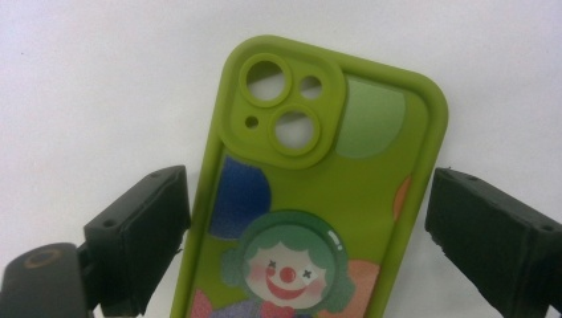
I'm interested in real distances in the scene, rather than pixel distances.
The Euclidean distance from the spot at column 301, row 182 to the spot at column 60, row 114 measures 10 centimetres.
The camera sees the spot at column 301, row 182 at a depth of 10 centimetres.
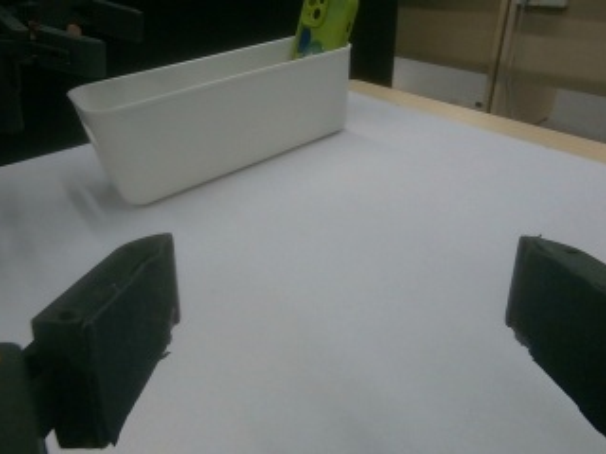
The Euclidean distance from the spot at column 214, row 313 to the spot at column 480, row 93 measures 254 centimetres.
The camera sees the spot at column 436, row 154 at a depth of 42 centimetres.
